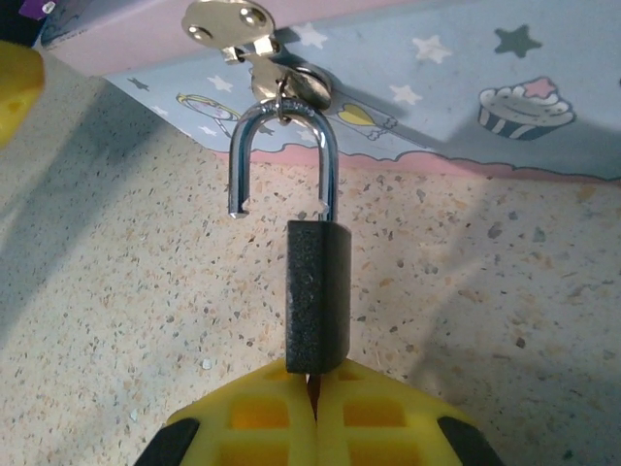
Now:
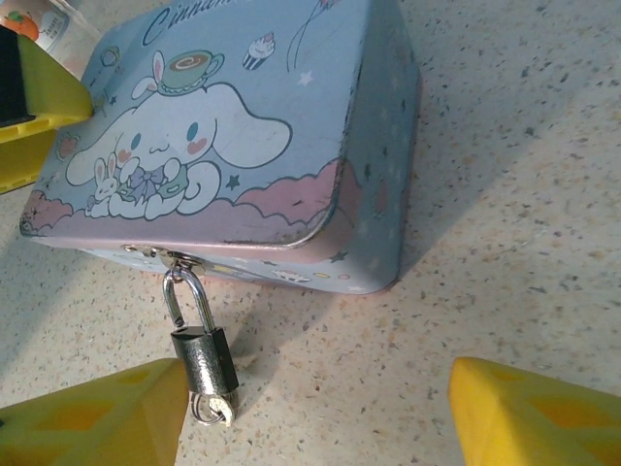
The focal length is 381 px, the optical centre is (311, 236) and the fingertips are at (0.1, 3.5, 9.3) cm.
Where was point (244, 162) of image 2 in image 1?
out of view
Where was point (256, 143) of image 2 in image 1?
out of view
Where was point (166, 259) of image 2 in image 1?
[267, 69]
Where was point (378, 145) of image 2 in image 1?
out of view
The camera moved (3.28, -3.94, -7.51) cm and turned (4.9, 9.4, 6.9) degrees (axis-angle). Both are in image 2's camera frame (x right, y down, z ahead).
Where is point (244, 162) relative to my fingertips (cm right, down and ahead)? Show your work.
Same point in image 1: out of view, so can't triangulate
Depth by eye ≈ 12.6 cm
Right of the camera = (x - centre x) * depth / focal length = (244 - 311) * 12.6 / 381 = -2.2 cm
Down from the camera = (y - centre y) * depth / focal length = (162 - 236) * 12.6 / 381 = -2.4 cm
Offset = (right, down, depth) - fingertips = (-2.2, -2.4, 12.6) - (0.1, 3.5, 9.3) = (-2.3, -5.9, 3.3) cm
Would the fingertips close on that exact spot? no
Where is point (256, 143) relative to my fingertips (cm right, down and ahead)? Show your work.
Same point in image 1: out of view, so can't triangulate
Depth by eye ≈ 12.7 cm
Right of the camera = (x - centre x) * depth / focal length = (256 - 311) * 12.7 / 381 = -1.8 cm
Down from the camera = (y - centre y) * depth / focal length = (143 - 236) * 12.7 / 381 = -3.1 cm
Offset = (right, down, depth) - fingertips = (-1.8, -3.1, 12.7) - (0.1, 3.5, 9.3) = (-1.9, -6.6, 3.4) cm
Would the fingertips close on that exact spot? no
